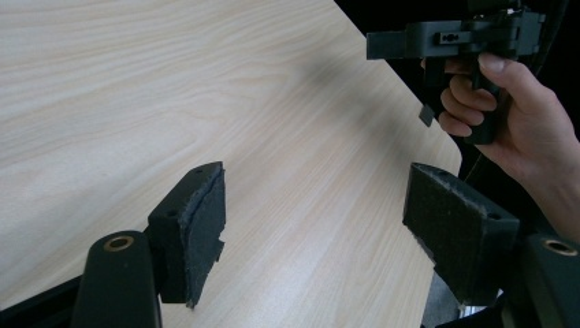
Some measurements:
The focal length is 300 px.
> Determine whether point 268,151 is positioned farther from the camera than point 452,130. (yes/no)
No.
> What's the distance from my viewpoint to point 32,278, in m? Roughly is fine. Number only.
0.13
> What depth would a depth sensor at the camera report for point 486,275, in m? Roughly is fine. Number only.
0.07
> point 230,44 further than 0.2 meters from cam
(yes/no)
Yes.
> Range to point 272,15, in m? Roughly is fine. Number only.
0.33
